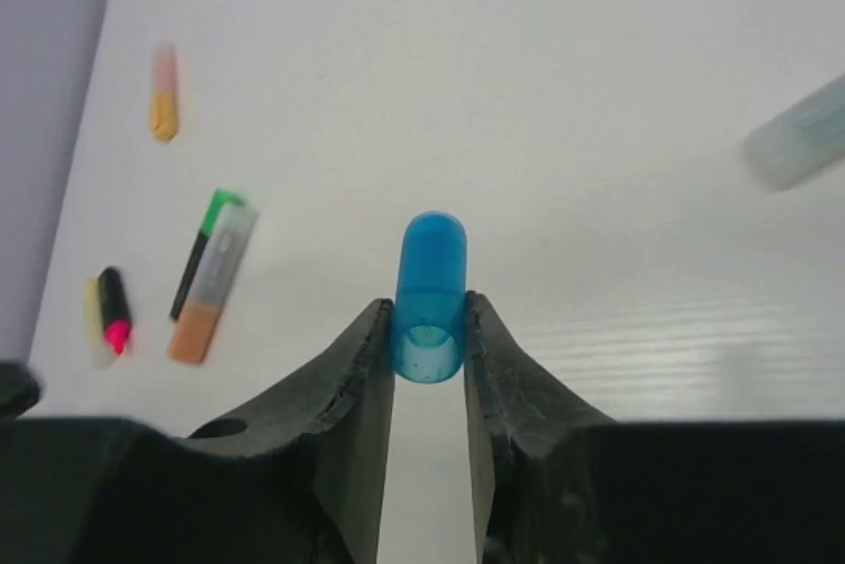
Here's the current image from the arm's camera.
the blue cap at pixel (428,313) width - 1.6 centimetres
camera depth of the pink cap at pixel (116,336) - 50.4 centimetres
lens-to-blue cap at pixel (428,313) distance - 13.8 centimetres
